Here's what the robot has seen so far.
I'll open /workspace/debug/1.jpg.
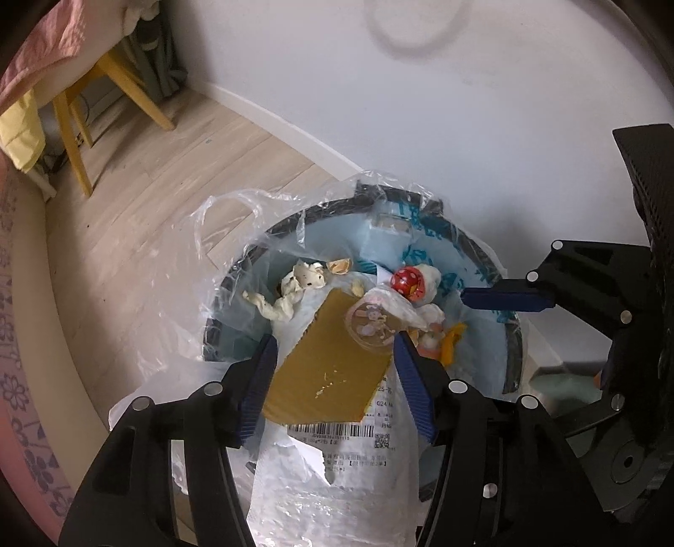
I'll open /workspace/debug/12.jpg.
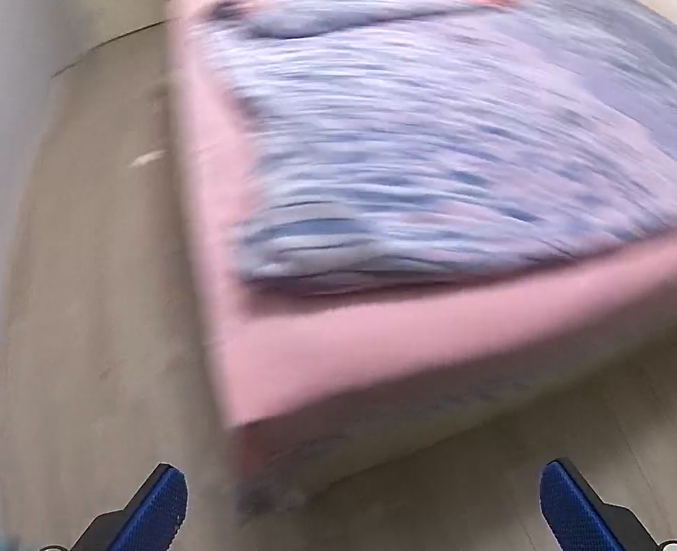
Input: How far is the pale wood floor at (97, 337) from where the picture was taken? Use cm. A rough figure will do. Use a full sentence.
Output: The pale wood floor at (97, 337) is at a depth of 103 centimetres.
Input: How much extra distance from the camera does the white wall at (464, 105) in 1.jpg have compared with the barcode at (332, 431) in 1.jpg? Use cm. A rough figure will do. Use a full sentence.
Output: Measured from the camera, the white wall at (464, 105) in 1.jpg sits behind the barcode at (332, 431) in 1.jpg by 10 centimetres.
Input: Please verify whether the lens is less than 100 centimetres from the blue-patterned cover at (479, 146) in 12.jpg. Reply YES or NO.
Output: YES
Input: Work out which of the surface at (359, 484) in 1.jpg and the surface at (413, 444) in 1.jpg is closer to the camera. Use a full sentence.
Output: Of the surface at (359, 484) in 1.jpg and the surface at (413, 444) in 1.jpg, nearest the camera position is the surface at (359, 484) in 1.jpg.
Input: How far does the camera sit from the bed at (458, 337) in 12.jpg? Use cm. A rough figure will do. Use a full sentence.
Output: The estimated depth of the bed at (458, 337) in 12.jpg from the camera is 46 centimetres.
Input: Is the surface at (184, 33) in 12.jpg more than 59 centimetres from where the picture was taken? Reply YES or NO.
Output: YES
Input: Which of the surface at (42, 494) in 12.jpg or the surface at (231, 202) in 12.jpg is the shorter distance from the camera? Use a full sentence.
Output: Comparing the surface at (42, 494) in 12.jpg with the surface at (231, 202) in 12.jpg, the nearer to the camera is the surface at (231, 202) in 12.jpg.
